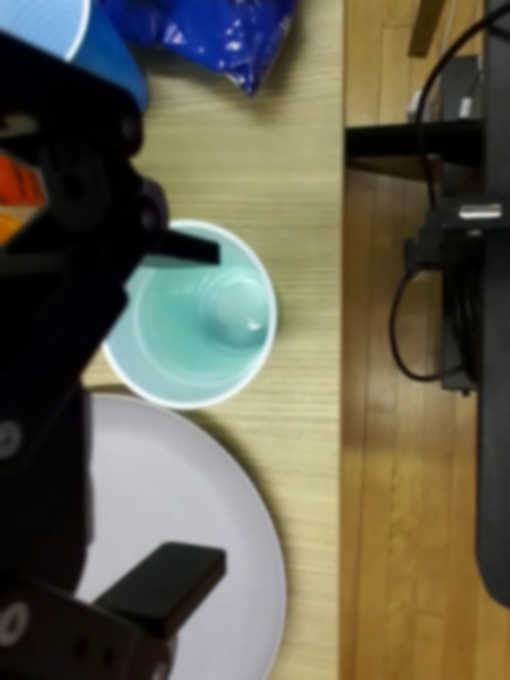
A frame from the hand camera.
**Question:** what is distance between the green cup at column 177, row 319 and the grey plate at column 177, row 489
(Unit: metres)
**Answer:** approx 0.135 m

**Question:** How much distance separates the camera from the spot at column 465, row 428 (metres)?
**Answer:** Its depth is about 1.060 m.

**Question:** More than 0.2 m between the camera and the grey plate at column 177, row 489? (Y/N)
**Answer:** Y.

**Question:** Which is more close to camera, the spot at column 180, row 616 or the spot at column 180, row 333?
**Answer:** Going with the spot at column 180, row 616.

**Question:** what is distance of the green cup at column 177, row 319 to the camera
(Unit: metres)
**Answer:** 0.334 m or so.

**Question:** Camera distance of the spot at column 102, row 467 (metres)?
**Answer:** Around 0.403 m.

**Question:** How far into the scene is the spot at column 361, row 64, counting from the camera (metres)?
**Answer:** Somewhere near 1.107 m.

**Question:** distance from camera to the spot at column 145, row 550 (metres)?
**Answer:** The spot at column 145, row 550 sits about 0.400 m away.

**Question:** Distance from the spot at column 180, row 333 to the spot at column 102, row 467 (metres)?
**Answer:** Close to 0.141 m.

